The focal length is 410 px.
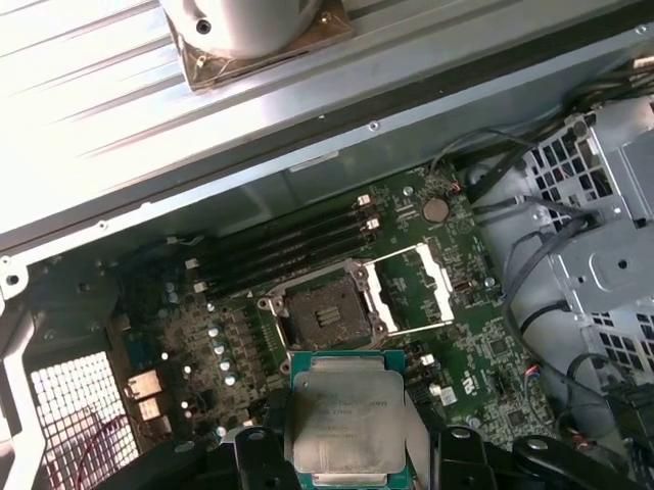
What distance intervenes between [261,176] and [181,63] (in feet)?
0.783

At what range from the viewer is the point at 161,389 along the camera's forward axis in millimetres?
308

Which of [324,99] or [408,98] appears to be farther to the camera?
[324,99]

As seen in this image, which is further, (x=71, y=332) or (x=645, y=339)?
(x=645, y=339)

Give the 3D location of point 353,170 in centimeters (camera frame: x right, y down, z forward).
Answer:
(2.0, -5.6, 28.9)

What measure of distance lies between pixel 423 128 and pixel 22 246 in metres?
0.228

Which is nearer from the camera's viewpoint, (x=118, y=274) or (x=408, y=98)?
(x=408, y=98)

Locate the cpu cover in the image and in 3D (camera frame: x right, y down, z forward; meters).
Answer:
(414, 291), at (0.074, 0.035, 0.334)

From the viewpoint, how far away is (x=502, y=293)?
0.320 meters

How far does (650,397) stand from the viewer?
25.3cm

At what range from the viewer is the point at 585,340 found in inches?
13.65

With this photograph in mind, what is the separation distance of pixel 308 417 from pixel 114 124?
0.336 metres

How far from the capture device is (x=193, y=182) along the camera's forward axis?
193 mm

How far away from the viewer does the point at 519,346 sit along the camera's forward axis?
1.080ft

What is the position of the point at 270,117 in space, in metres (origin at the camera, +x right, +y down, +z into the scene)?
(-0.049, -0.120, 0.369)

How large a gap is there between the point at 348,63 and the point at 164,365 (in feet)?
1.014

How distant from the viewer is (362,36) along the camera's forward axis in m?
0.374

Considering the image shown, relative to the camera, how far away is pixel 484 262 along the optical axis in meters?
0.333
